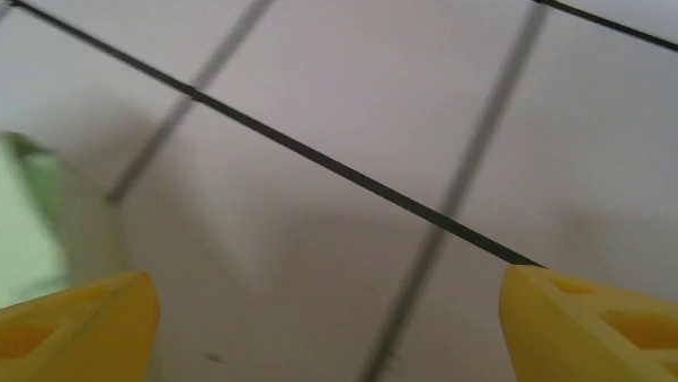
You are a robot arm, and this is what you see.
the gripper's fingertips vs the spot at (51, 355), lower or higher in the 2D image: Higher.
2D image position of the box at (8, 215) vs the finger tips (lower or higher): Higher.
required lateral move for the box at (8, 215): Left.
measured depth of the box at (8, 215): 11 centimeters.
